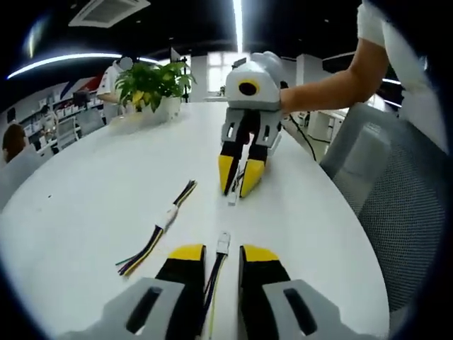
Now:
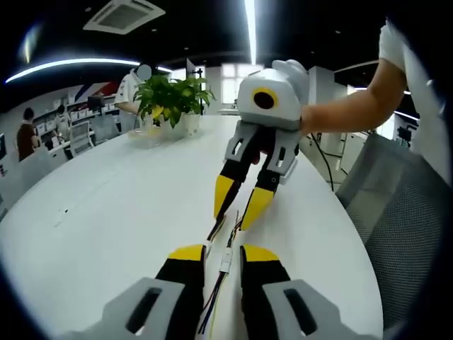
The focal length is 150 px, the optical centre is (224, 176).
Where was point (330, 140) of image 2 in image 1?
[317, 125]
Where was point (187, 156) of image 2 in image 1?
[166, 136]
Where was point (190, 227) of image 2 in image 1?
[160, 196]
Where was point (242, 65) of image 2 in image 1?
[228, 53]
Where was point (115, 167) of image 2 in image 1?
[97, 153]
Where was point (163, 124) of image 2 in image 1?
[144, 109]
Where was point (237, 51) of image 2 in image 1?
[223, 39]
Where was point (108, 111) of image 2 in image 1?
[94, 106]
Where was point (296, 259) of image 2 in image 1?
[276, 226]
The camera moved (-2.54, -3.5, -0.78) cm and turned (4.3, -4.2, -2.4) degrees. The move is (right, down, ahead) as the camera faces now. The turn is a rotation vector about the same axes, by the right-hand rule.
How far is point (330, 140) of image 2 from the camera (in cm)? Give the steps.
Match in image 1: (317, 125)
Lens distortion: too large to triangulate
Depth ≈ 283.4 cm
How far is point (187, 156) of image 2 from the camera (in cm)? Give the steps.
Match in image 1: (166, 136)
Lens distortion: too large to triangulate
Depth ≈ 45.9 cm
